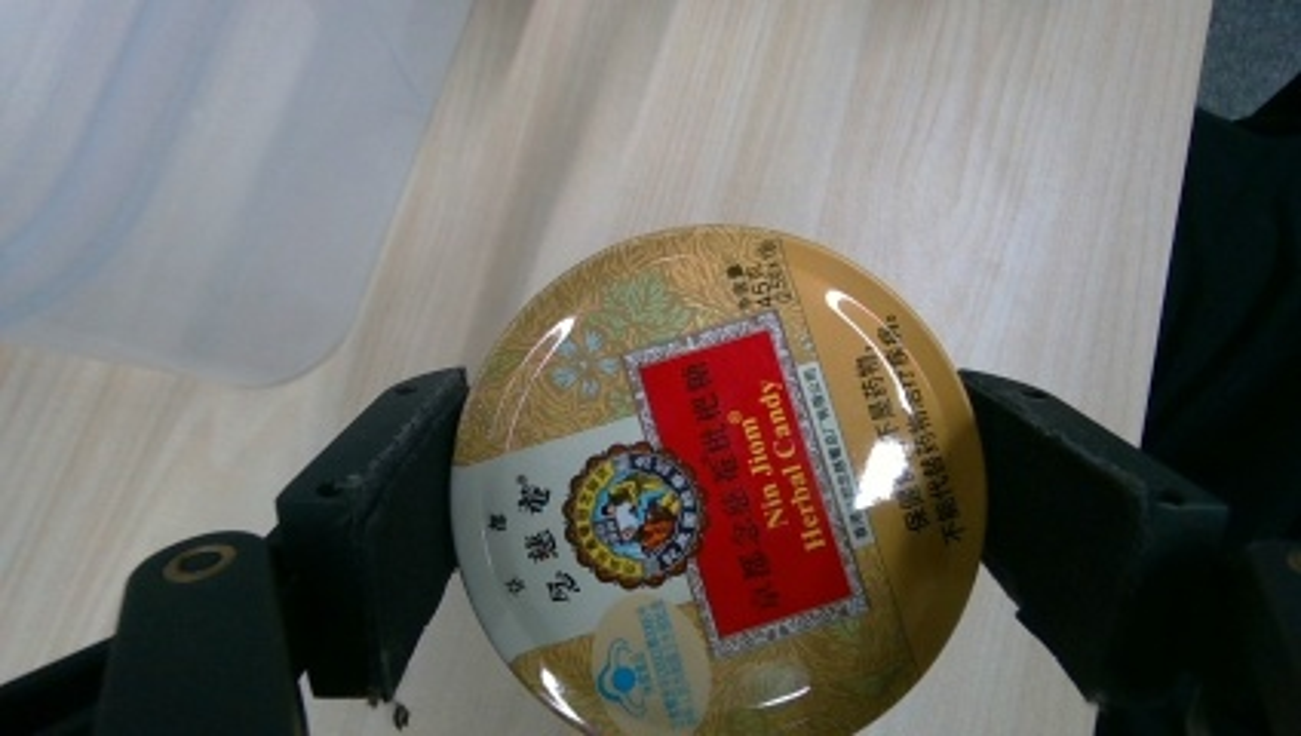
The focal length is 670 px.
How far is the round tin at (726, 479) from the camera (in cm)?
8.2
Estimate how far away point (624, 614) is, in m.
0.08
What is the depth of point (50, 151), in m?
0.20
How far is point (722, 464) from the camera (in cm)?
7.9
